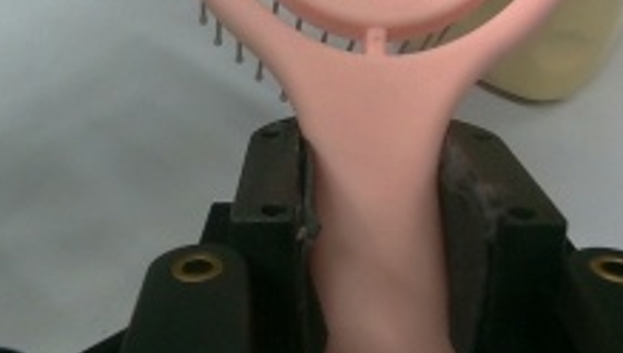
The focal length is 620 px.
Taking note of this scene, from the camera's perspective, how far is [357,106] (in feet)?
0.259

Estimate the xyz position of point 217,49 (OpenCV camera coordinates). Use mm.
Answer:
(-42, -57, 277)

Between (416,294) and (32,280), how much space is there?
181mm

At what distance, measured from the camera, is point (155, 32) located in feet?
0.944

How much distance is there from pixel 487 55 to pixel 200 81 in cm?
20.1

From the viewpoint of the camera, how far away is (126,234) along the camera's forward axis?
8.93 inches

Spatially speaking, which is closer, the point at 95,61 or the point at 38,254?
the point at 38,254

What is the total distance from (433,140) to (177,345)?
42mm

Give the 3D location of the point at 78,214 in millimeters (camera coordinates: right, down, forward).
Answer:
(-88, 14, 234)

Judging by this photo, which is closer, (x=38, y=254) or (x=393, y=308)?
(x=393, y=308)

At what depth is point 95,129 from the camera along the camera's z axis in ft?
0.844

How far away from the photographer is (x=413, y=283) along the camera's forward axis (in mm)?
79

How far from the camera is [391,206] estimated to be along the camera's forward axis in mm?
79

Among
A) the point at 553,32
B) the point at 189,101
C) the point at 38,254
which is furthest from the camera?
the point at 189,101

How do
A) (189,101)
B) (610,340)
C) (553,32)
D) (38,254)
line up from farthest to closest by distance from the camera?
(189,101)
(38,254)
(553,32)
(610,340)

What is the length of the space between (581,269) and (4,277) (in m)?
0.211

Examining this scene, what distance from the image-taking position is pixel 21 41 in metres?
0.294

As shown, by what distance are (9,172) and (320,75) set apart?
209 mm

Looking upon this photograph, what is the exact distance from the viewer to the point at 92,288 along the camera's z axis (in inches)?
8.50

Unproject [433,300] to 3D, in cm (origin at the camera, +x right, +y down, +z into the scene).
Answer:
(1.6, 1.6, 8.0)

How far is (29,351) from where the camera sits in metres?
0.205

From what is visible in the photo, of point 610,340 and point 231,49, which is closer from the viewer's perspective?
point 610,340

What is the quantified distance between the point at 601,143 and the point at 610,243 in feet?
0.138
